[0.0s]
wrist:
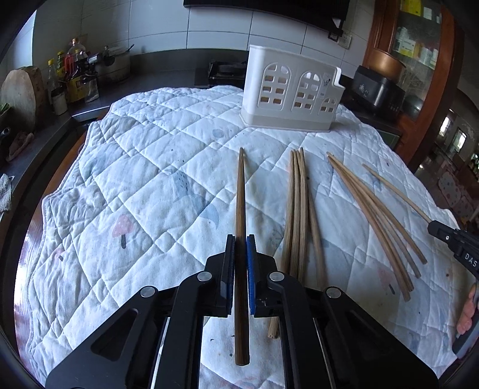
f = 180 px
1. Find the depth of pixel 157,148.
Roughly 24 centimetres.
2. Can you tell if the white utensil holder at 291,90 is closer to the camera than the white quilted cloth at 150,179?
no
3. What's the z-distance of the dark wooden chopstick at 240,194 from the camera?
The camera is 17 centimetres from the dark wooden chopstick at 240,194.
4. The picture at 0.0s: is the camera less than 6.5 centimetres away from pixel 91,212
no
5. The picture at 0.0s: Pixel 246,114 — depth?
Maybe 30 centimetres.
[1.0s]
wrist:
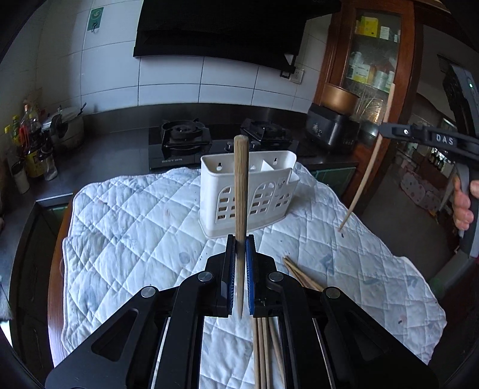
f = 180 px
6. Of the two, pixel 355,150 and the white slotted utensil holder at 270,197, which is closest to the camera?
Going with the white slotted utensil holder at 270,197.
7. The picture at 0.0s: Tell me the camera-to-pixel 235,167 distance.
23 centimetres or so.
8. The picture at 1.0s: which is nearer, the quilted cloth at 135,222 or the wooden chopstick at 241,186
Pretty sure it's the wooden chopstick.
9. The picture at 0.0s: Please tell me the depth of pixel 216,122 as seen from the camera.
Maybe 30 centimetres.
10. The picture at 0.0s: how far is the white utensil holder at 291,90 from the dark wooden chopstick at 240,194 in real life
21 centimetres
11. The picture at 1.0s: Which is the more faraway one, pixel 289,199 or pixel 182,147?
pixel 182,147
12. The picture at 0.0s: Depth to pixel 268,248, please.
Close to 16 centimetres.
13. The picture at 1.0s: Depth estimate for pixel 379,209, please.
208 centimetres or so.
